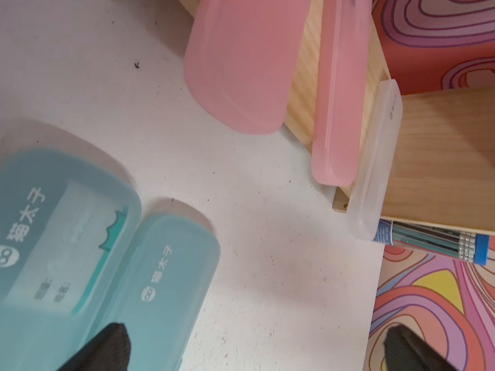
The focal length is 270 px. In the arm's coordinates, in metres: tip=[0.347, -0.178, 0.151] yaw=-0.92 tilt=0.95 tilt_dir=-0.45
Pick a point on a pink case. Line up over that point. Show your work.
Pink case: at (242, 50)
Going straight down, the gripper lands at: (115, 263)
Gap right in the picture ≈ 0.044 m
Gap up in the picture ≈ 0.119 m
Picture right, in the arm's axes = (cos(yaw), sin(yaw)) = (cos(-0.92), sin(-0.92)) = (0.606, -0.796)
Picture up, in the arm's axes = (-sin(yaw), cos(yaw)) = (0.796, 0.606)
Move = gap right × picture right + gap up × picture up = 0.044 × (0.606, -0.796) + 0.119 × (0.796, 0.606) = (0.121, 0.037) m
New position = tip + move = (0.347, -0.178) + (0.121, 0.037) = (0.468, -0.141) m
Distance to move = √(0.121² + 0.037²) = 0.127 m
Lined up to begin with (within 0.02 m)? 0.127 ≥ 0.02, so no
